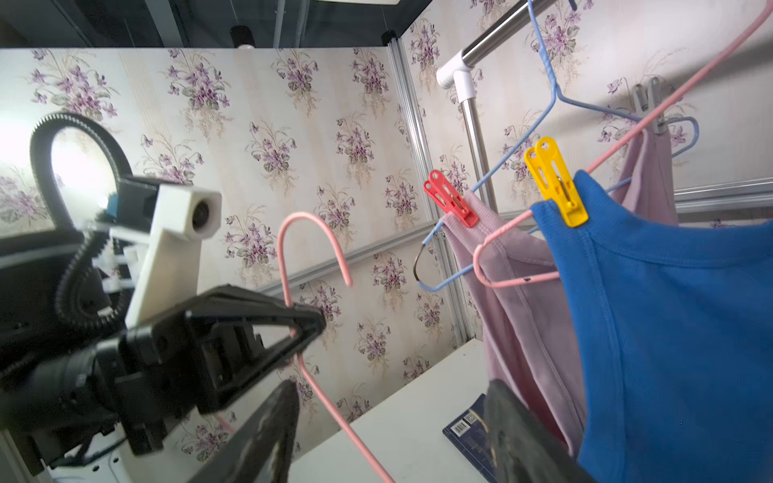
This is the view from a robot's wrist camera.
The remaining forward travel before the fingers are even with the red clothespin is 6 inches.
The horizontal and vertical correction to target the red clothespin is 2 inches to the right and 0 inches up.
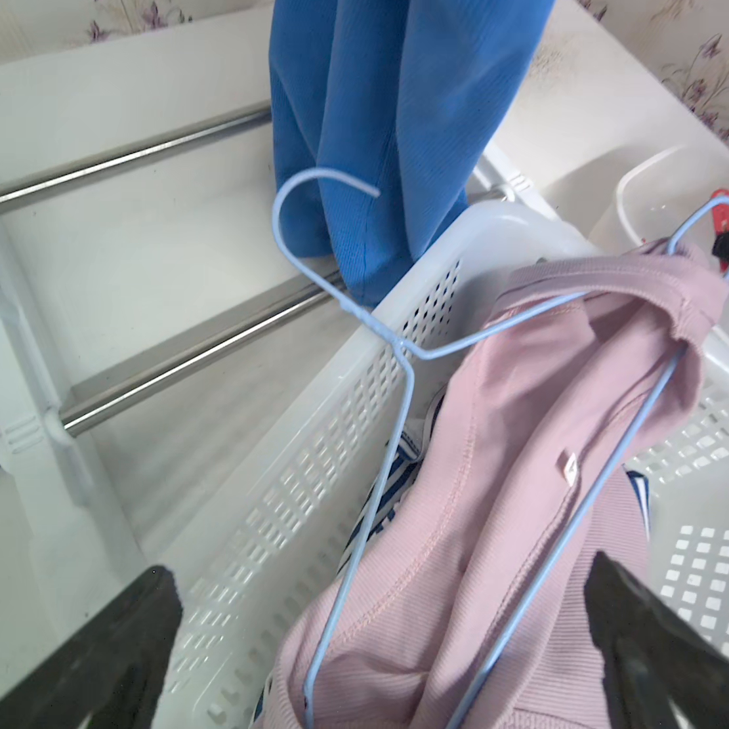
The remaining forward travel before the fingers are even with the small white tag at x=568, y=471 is 4 inches.
